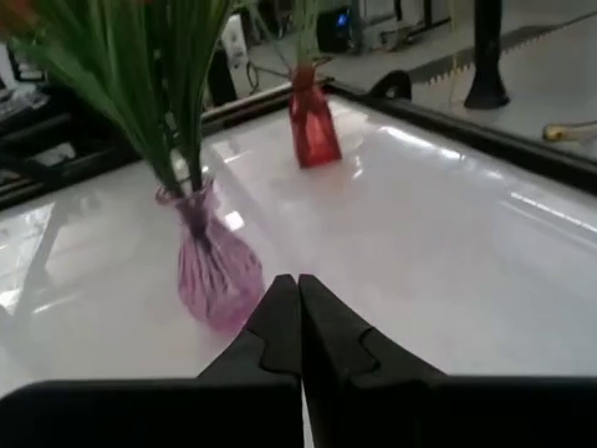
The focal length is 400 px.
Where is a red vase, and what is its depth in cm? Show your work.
Location: (317, 148)
Edges: (297, 69), (320, 163)
Apparent span = √((320 - 297)² + (163 - 69)²) = 97 px
True span ≈ 11.0 cm
Distance from the camera = focal length × true span / apparent span = 400 × 11.0 / 97 = 45.4 cm
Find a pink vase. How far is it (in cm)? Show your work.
Location: (220, 271)
Edges: (177, 265), (250, 249)
Apparent span = √((250 - 177)² + (265 - 249)²) = 75 px
True span ≈ 5.1 cm
Distance from the camera = focal length × true span / apparent span = 400 × 5.1 / 75 = 27.2 cm
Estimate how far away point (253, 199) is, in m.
0.458
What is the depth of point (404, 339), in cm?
24.7
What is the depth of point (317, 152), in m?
0.475
